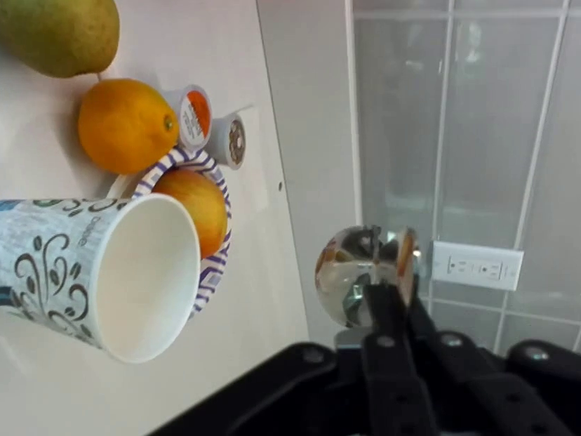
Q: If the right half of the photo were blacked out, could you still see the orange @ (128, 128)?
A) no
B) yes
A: B)
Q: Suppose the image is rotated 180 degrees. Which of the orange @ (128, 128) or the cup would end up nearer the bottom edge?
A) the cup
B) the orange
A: B)
